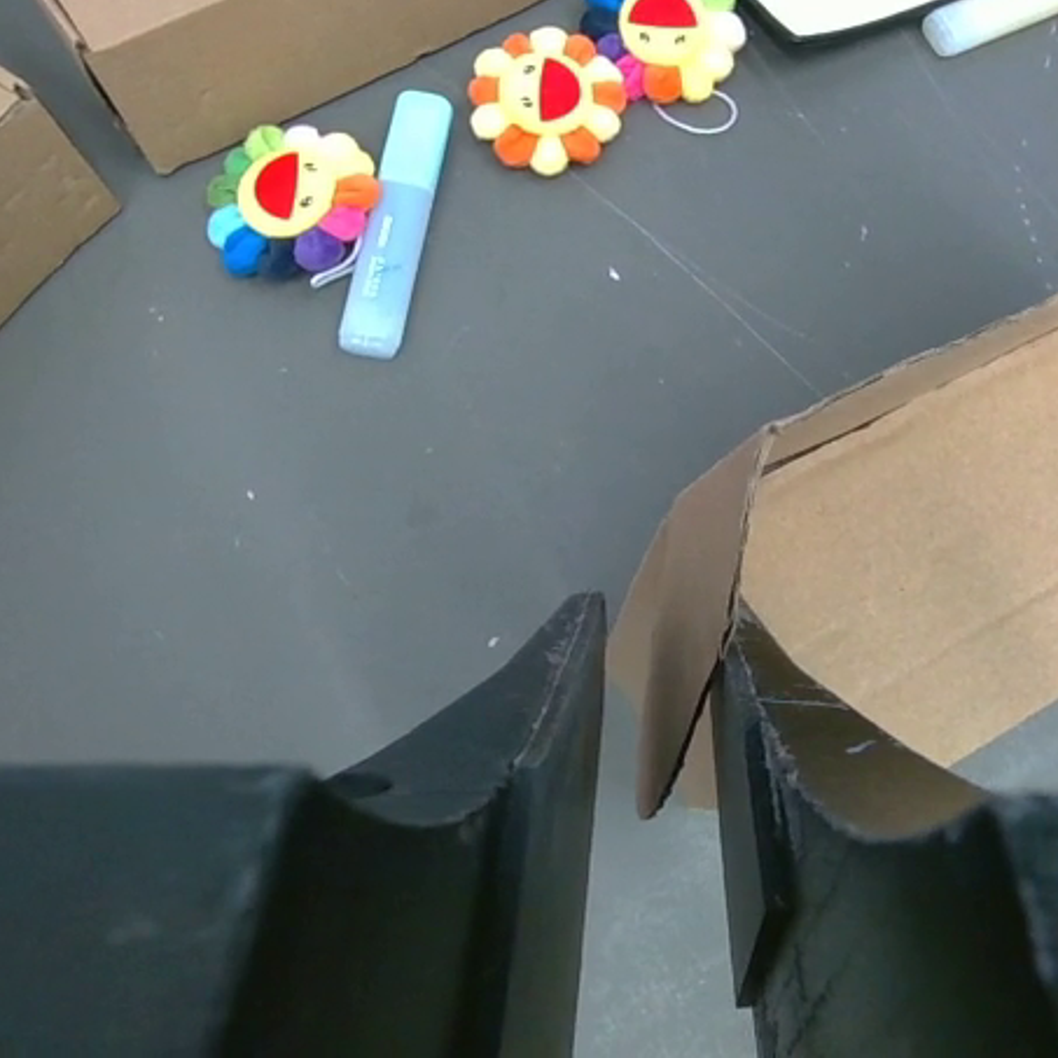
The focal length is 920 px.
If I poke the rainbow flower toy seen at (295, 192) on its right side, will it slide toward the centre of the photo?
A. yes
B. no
B

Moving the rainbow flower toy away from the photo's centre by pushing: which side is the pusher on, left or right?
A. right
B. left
A

